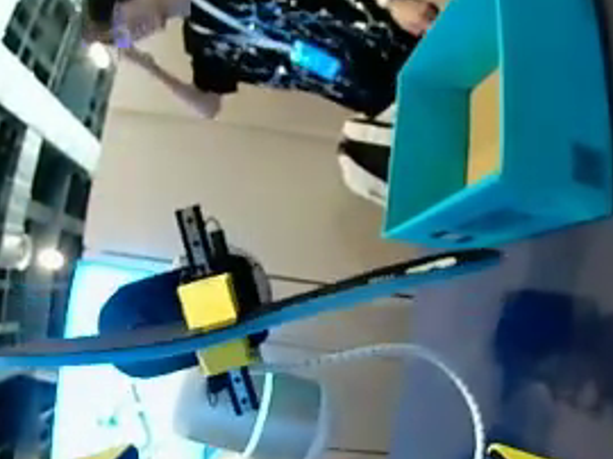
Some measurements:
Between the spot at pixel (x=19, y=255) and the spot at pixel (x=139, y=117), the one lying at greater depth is the spot at pixel (x=19, y=255).
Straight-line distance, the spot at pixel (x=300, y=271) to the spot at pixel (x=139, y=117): 102 cm.
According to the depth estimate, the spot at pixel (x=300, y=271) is 210 cm from the camera.
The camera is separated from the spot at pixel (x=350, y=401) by 209 cm.
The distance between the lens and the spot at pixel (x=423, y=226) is 62 cm.
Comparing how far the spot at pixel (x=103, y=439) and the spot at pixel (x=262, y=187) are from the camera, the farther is the spot at pixel (x=262, y=187).
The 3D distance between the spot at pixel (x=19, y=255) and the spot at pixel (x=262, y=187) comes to 453 cm.
